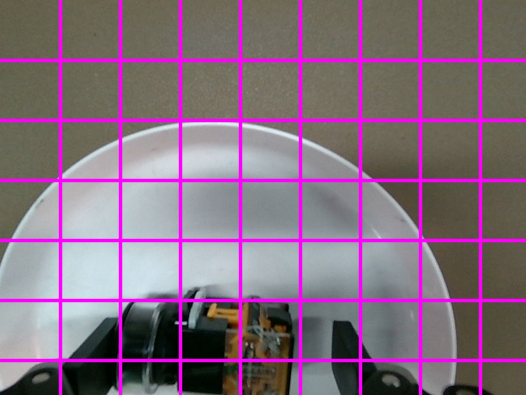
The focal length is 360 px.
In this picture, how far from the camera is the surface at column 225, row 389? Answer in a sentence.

Relative to the camera, the surface at column 225, row 389 sits at a depth of 13.2 centimetres.

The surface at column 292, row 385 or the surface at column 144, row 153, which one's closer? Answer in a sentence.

The surface at column 144, row 153 and the surface at column 292, row 385 differ in depth, and the closer of them is the surface at column 144, row 153.

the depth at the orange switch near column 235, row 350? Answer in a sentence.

The orange switch near column 235, row 350 appears at a camera distance of 13.0 centimetres.

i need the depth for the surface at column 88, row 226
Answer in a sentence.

Looking through the camera, the surface at column 88, row 226 is about 14.9 centimetres away.

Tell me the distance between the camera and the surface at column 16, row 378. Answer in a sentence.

The surface at column 16, row 378 has a depth from the camera of 14.9 centimetres.

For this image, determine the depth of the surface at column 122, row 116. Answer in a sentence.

In this image, the depth of the surface at column 122, row 116 is roughly 14.8 centimetres.

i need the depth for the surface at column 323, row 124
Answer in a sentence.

Along the camera's viewing axis, the surface at column 323, row 124 is 14.5 centimetres out.

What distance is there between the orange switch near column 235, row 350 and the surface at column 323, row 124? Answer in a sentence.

The orange switch near column 235, row 350 and the surface at column 323, row 124 sit about 9.4 centimetres from each other.

